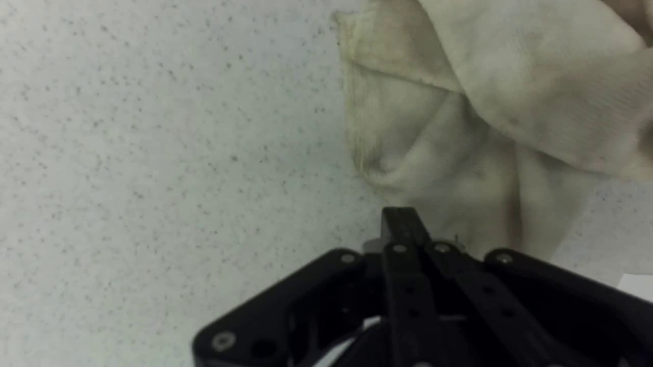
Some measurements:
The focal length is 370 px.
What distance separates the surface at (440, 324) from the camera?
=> 86 millimetres
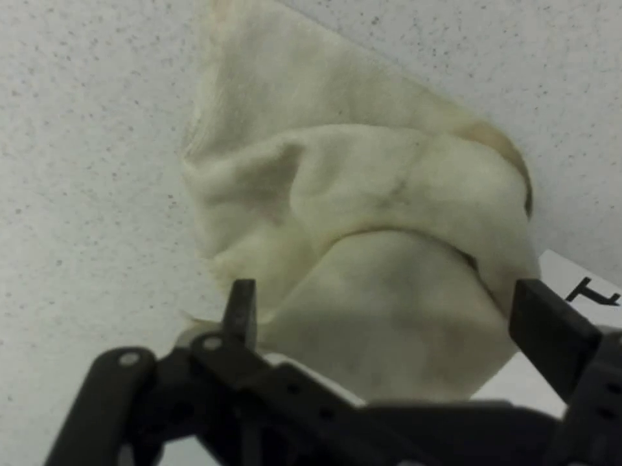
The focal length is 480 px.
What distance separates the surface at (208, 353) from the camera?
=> 111 millimetres
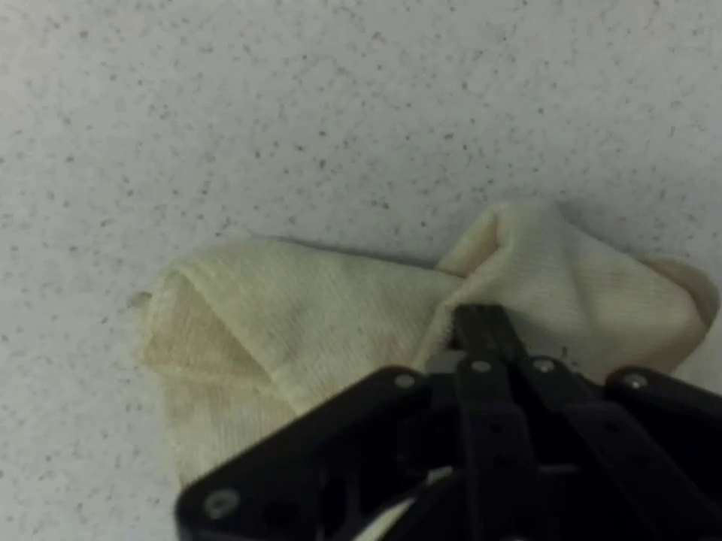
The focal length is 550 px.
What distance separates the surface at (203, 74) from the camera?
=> 160 millimetres
